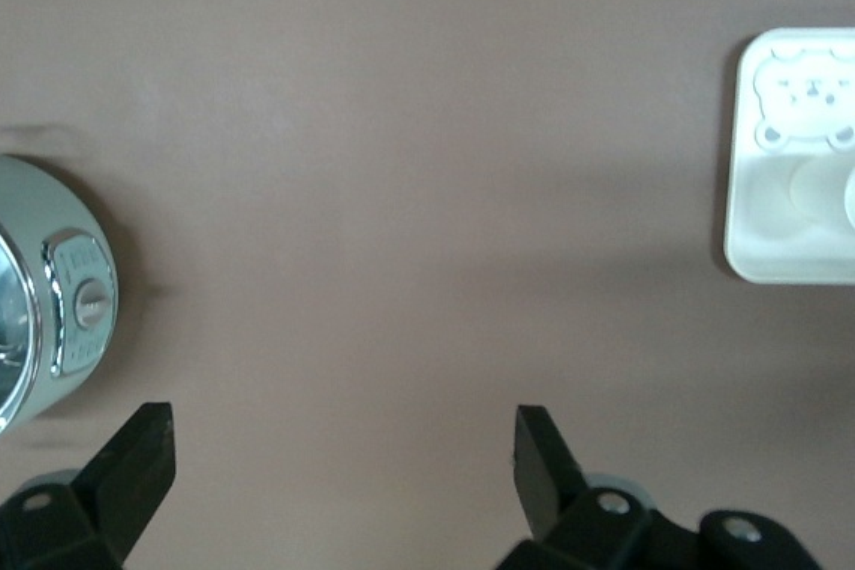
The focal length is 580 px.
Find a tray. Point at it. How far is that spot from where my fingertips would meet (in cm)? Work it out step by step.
Where the fingertips would meet: pixel (344, 436), depth ≈ 16.4 cm
Tray: pixel (779, 211), depth ≈ 52.0 cm
Ahead = object depth - fingertip depth = 52.0 - 16.4 = 35.6 cm
Right of the fingertips ≈ 37.1 cm
Down from the fingertips ≈ -6.7 cm
Straight-line distance = √(ahead² + right² + down²) = √(35.6² + 37.1² + (-6.7)²) = 51.9 cm
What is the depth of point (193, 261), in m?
0.557
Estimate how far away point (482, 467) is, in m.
0.567
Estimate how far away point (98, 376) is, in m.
0.577
